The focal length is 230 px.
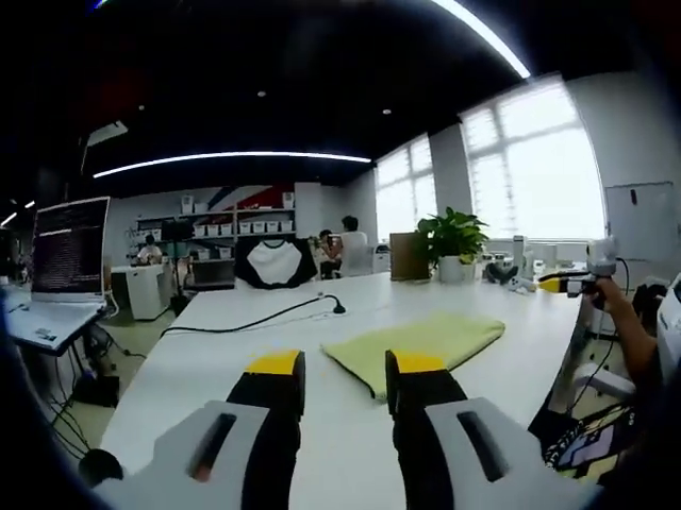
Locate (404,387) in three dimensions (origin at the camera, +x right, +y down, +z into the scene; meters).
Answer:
(0.023, 0.055, 0.076)

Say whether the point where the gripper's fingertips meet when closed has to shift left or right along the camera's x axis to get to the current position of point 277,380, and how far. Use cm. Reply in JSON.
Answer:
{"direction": "left", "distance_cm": 2.8}

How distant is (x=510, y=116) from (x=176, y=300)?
530.0 cm

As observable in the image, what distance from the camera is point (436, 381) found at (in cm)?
7.7

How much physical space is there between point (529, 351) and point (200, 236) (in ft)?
18.12

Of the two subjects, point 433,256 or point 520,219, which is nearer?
point 433,256

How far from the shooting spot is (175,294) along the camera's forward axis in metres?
3.14

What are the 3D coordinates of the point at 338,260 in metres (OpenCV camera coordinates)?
(-0.141, 0.126, 3.234)

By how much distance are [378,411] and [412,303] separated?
1.725 ft

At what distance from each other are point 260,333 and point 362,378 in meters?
0.32

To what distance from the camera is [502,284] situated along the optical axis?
0.83m

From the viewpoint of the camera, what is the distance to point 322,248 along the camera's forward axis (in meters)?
3.52

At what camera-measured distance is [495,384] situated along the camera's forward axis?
0.789 ft

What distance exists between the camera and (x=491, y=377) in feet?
0.85

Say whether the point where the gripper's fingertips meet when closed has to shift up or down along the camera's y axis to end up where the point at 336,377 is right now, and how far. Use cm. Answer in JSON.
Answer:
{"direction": "down", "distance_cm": 15.7}

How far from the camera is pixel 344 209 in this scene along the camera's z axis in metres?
5.83

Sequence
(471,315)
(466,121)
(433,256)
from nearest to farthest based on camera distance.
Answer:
(471,315) → (433,256) → (466,121)

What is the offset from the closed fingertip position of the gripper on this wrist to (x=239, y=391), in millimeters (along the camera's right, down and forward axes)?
(-40, 5, -56)

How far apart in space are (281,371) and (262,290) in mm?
1029

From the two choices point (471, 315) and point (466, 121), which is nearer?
point (471, 315)

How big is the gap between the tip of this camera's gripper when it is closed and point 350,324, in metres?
0.47

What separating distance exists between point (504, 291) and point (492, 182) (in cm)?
213.2

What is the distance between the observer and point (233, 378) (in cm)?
29.9

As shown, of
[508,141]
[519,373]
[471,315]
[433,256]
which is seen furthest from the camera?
[508,141]

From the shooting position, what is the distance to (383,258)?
11.682ft

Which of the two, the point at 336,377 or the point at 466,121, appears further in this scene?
the point at 466,121

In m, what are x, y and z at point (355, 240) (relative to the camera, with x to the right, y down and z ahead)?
(0.098, -0.155, 3.026)
